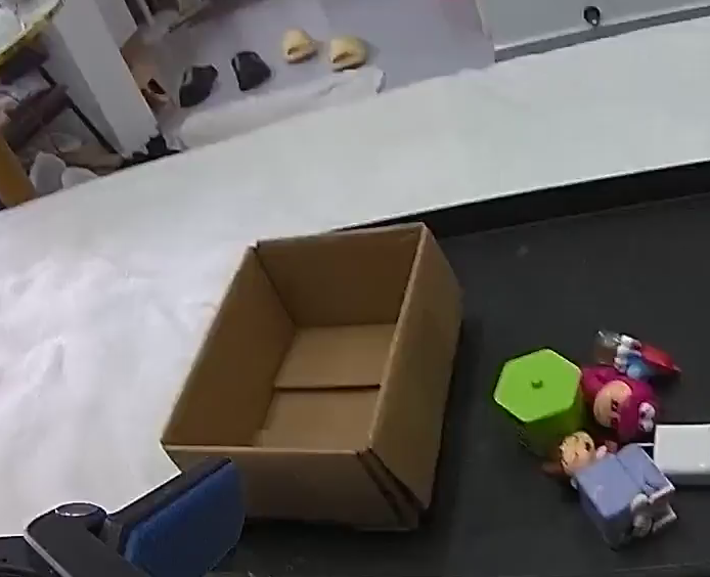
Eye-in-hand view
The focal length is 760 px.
Between the spot at <341, 56> and the spot at <433, 424>, the more distant from the lens is the spot at <341, 56>.
The distance between the camera and the spot at <229, 26> comes out to 3.009 m.
The distance between the camera and the spot at <690, 408> comes out to 0.453 m.
The spot at <670, 207> appears at a camera distance of 0.592 m.
Looking through the camera, the spot at <594, 381> is about 0.472 m away.
The Euclidean distance from the spot at <594, 381> to the spot at <229, 26> measures 2.866 m.
From where the picture was taken, the spot at <603, 92> is about 0.773 m away.
